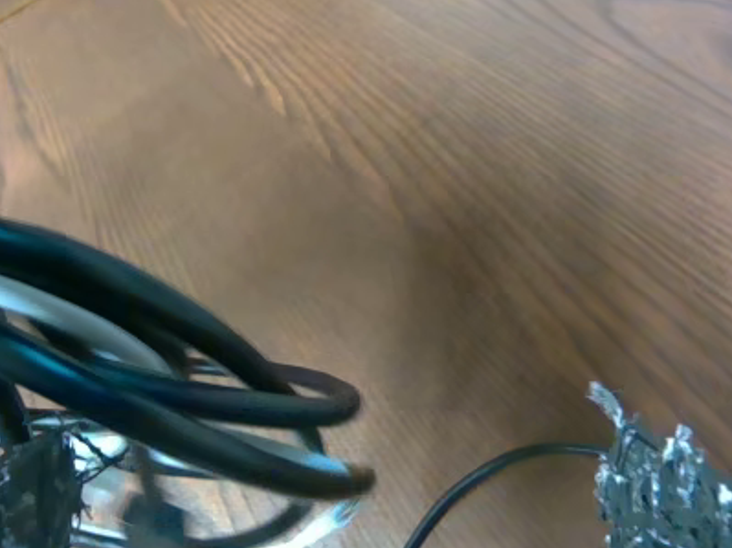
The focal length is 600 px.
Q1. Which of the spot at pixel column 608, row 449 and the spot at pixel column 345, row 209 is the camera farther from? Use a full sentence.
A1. Between the spot at pixel column 608, row 449 and the spot at pixel column 345, row 209, the one lying at greater depth is the spot at pixel column 345, row 209.

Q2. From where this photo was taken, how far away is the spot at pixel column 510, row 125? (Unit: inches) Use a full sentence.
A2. The distance from the camera to the spot at pixel column 510, row 125 is 16.4 in.

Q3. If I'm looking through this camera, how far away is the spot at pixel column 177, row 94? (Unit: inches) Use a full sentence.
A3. The spot at pixel column 177, row 94 has a depth from the camera of 21.4 in.

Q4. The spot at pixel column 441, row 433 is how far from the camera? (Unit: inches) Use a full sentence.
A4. The z-distance from the camera to the spot at pixel column 441, row 433 is 11.9 in.

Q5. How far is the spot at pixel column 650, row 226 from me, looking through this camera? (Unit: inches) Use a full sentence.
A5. The spot at pixel column 650, row 226 sits 13.5 in from the camera.

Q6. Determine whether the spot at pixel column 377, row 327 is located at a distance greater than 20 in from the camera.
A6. no

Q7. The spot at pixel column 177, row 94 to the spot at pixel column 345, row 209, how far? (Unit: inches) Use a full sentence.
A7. A straight line from the spot at pixel column 177, row 94 to the spot at pixel column 345, row 209 would be 9.7 in long.

